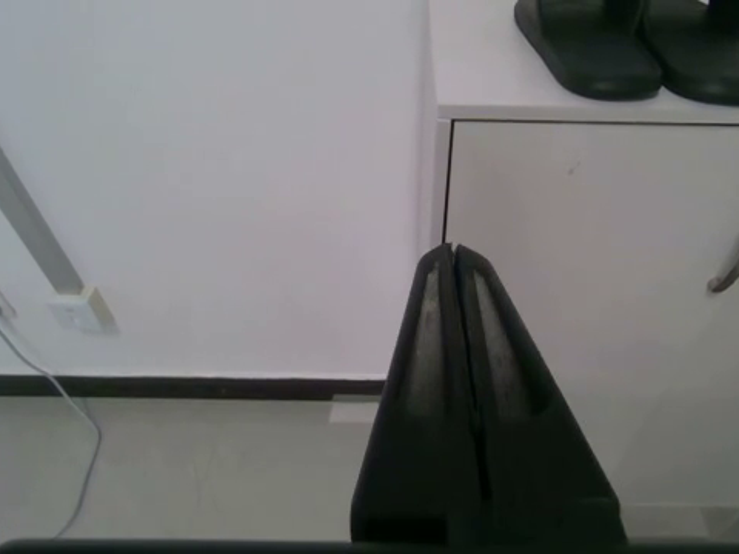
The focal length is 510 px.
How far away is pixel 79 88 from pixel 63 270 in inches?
11.19

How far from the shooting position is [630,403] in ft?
1.555

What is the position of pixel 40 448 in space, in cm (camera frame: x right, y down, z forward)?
(-55.6, 29.2, 88.7)

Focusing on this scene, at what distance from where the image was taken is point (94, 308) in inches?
30.41

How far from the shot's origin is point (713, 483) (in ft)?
1.956

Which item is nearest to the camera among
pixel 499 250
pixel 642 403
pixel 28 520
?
pixel 499 250

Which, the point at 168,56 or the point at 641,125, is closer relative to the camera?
the point at 641,125

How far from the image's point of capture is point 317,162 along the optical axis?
60.6 centimetres

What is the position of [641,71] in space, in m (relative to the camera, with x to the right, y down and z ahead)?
(0.157, -0.120, 0.280)

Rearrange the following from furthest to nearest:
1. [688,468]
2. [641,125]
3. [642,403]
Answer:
[688,468], [642,403], [641,125]

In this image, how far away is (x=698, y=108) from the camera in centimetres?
27.5

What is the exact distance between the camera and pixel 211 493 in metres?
0.826

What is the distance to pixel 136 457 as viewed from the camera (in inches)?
34.26

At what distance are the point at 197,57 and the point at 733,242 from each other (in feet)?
1.701

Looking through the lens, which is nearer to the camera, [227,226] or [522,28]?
[522,28]

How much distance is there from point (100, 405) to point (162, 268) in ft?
1.214

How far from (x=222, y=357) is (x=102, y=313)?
7.57 inches

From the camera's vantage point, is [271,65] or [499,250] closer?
[499,250]

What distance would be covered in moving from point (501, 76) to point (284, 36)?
297mm

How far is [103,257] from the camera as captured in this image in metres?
0.727

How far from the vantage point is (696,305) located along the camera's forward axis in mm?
376

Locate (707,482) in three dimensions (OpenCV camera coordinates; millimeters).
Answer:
(425, 260, 593)

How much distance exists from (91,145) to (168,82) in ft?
0.439
